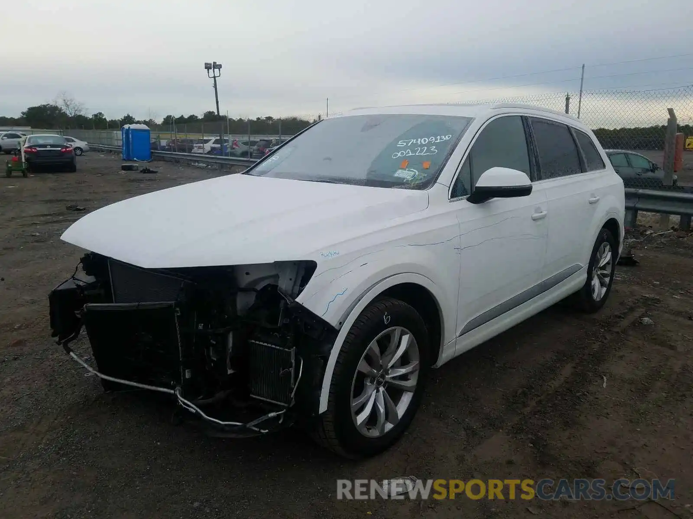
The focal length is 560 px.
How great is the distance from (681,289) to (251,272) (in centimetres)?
525

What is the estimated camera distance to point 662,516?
8.45ft

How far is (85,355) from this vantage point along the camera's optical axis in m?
4.11

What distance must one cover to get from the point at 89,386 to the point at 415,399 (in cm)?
218

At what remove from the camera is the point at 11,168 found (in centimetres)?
2022

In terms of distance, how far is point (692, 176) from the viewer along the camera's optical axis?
659 inches

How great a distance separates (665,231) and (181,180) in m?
14.3

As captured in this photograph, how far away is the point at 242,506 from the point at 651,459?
2158 millimetres

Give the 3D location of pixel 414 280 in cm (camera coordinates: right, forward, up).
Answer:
(36, 297, -11)

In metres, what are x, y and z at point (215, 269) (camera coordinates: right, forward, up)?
(-0.63, 2.68, -0.05)

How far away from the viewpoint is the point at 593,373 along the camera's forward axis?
13.3ft

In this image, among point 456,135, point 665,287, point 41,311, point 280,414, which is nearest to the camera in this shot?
point 280,414

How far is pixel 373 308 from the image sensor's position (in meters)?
2.76

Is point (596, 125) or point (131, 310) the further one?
point (596, 125)

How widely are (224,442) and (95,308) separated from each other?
1020mm

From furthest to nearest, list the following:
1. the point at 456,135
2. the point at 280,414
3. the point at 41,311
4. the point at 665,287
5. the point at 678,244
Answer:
the point at 678,244 → the point at 665,287 → the point at 41,311 → the point at 456,135 → the point at 280,414

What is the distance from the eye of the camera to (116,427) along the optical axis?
10.6ft

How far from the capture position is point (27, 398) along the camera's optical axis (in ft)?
11.7

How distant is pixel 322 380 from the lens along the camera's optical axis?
2.54 metres

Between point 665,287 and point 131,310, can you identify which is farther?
point 665,287

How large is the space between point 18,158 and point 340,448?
21.9 m

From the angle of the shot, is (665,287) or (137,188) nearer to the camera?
(665,287)

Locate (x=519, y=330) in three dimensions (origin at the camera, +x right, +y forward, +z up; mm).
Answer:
(1520, 4895, -621)
